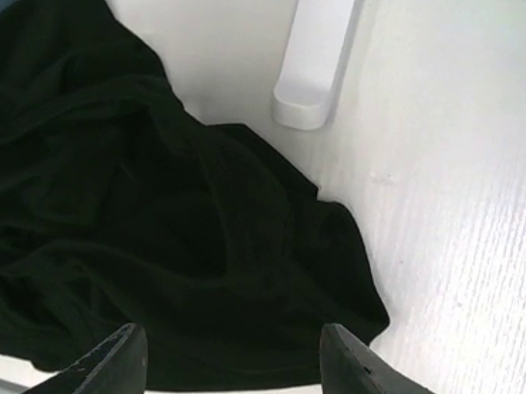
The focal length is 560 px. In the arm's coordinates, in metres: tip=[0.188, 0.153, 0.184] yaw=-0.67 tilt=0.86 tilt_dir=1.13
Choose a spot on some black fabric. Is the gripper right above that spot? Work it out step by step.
Black fabric: at (90, 209)
Going straight down, the gripper lands at: (306, 285)
Error right in the picture: about -0.104 m
Error up in the picture: about 0.038 m
Picture right, in the arm's axes = (cos(yaw), sin(yaw)) = (cos(-0.67), sin(-0.67)) = (0.784, -0.621)
Picture up, in the arm's axes = (-sin(yaw), cos(yaw)) = (0.621, 0.784)
Move = error right * picture right + error up * picture up = -0.104 * (0.784, -0.621) + 0.038 * (0.621, 0.784) = (-0.058, 0.094) m
Goal = tip + move = (0.188, 0.153) + (-0.058, 0.094) = (0.130, 0.247) m
Length of the move = sqrt((-0.058)^2 + 0.094^2) = 0.110 m
Lined up (within 0.02 m)? 0.110 >= 0.02, so no
